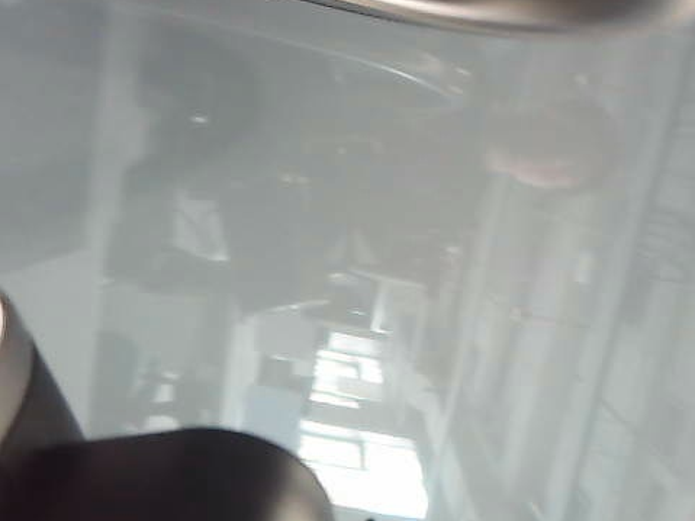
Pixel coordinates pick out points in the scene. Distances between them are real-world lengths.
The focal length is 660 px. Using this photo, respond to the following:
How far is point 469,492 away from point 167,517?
34.7 cm

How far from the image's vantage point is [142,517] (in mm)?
68

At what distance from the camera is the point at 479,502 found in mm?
385

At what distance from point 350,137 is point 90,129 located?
0.415 feet

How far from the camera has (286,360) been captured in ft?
1.192

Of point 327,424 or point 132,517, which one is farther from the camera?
point 327,424

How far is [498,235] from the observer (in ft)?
1.176

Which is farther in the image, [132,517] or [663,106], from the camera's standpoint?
[663,106]

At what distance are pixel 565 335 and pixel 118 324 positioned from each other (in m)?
0.246

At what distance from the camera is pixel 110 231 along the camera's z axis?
0.348m

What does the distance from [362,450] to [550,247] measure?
158mm

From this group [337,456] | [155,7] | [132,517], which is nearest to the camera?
[132,517]

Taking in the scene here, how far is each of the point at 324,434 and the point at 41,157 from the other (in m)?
0.204

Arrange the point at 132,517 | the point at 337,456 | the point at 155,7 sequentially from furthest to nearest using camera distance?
the point at 337,456
the point at 155,7
the point at 132,517

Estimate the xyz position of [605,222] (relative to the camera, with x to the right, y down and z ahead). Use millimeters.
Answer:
(145, -21, 362)

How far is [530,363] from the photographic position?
372mm

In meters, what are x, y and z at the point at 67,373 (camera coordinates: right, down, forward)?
(-0.147, 0.060, 0.360)

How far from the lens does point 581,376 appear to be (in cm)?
37.6

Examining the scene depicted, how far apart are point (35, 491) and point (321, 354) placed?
0.292 m

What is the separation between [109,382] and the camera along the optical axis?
14.22 inches

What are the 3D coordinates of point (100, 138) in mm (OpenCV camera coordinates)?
(-120, -59, 340)

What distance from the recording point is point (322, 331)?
36.2cm
